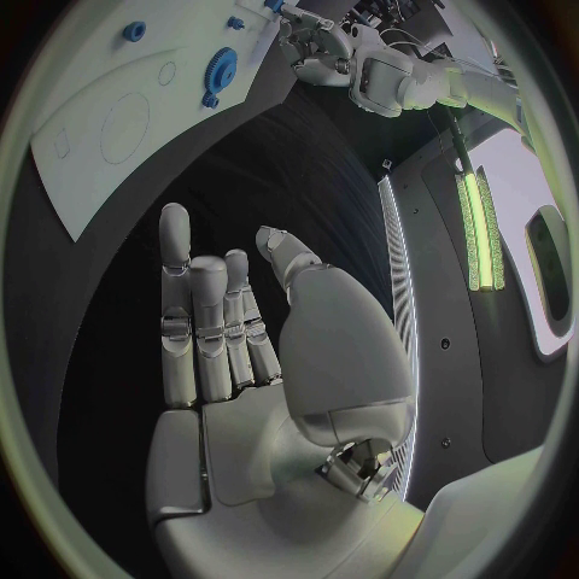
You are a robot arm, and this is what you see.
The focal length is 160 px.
the surface at 239,144 depth estimate (centimetres): 81
depth diff the surface at 397,163 - the surface at 407,291 (centimetres): 62
foreground pick, the surface at 395,209 vs the surface at 396,299: surface at 396,299
